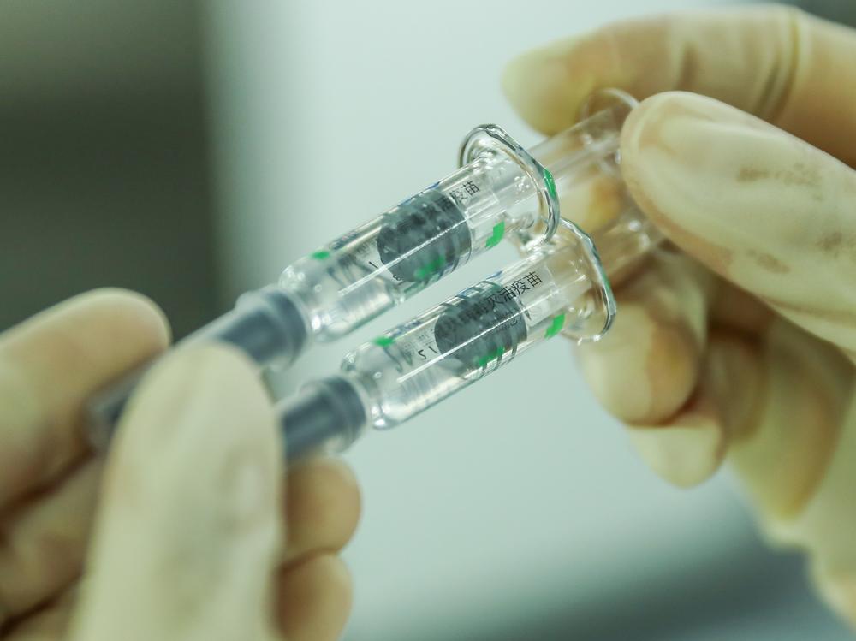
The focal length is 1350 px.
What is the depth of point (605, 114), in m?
0.190
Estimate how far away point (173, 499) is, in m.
0.123
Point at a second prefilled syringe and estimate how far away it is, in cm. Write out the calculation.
Position in the image: (467, 338)
Opposite edges: (285, 438), (657, 233)
Apparent size = √((657 − 285)² + (438 − 233)²) = 425 px
Physical size ≈ 5.1 cm
Depth = focal length × physical size / apparent size = 1350 × 5.1 / 425 = 16.2 cm
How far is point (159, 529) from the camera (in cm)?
12.4
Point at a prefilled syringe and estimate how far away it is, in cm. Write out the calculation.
Position in the image: (410, 244)
Opposite edges: (93, 424), (633, 107)
Apparent size = √((633 − 93)² + (424 − 107)²) = 626 px
Physical size ≈ 7.6 cm
Depth = focal length × physical size / apparent size = 1350 × 7.6 / 626 = 16.4 cm
